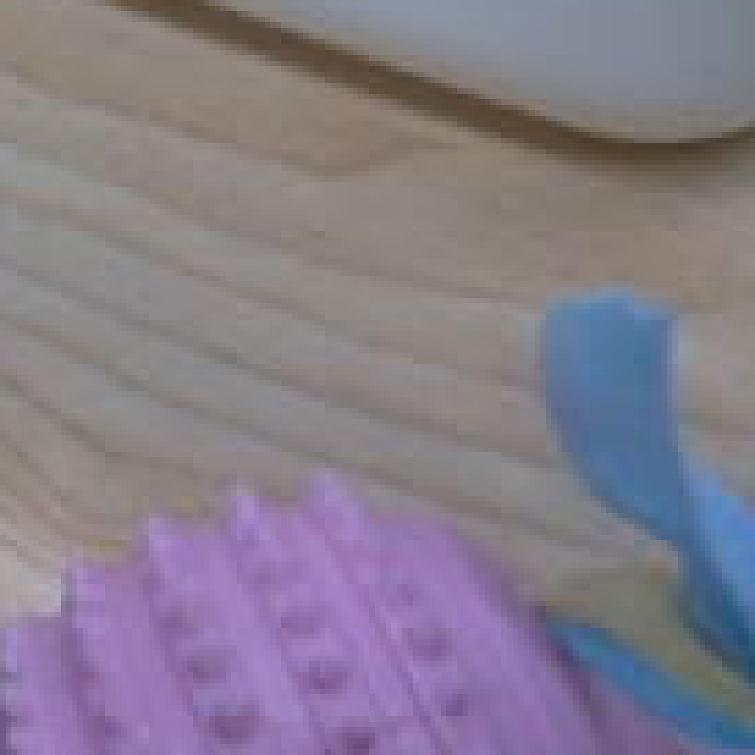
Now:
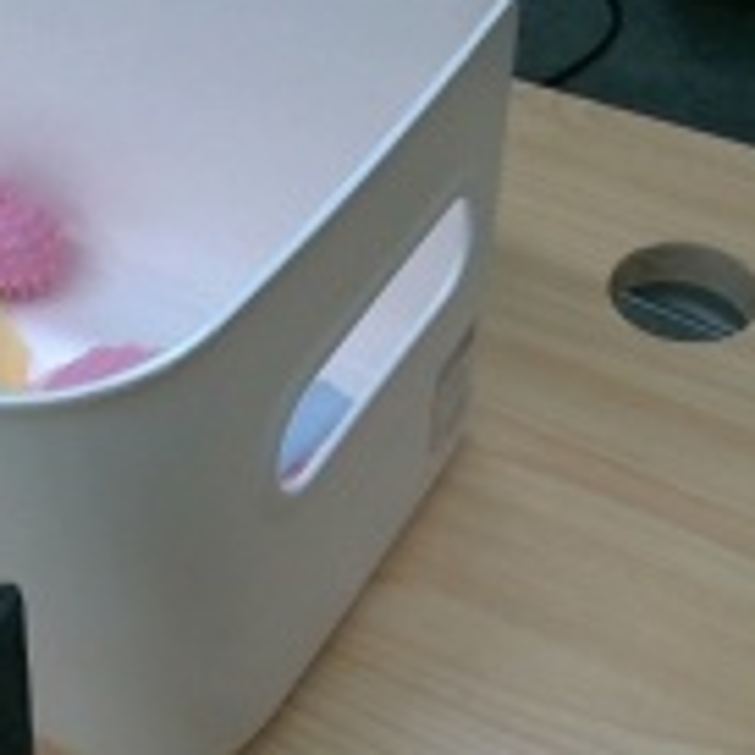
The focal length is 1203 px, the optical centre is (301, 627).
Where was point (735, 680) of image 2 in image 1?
out of view
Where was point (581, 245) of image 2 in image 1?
out of view
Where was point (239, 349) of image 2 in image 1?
out of view
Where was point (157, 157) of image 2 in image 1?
out of view
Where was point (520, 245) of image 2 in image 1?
out of view
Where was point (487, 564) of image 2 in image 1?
out of view
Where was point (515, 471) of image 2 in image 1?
out of view
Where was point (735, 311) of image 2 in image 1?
out of view
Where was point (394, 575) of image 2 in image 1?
out of view
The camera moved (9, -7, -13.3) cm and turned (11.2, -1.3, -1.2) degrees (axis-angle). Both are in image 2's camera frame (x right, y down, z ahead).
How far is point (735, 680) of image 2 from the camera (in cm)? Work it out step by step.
Same point in image 1: out of view, so can't triangulate
Depth by eye ~ 31.6 cm
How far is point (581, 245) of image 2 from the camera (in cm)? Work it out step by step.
Same point in image 1: out of view, so can't triangulate
Depth by eye ~ 41.6 cm
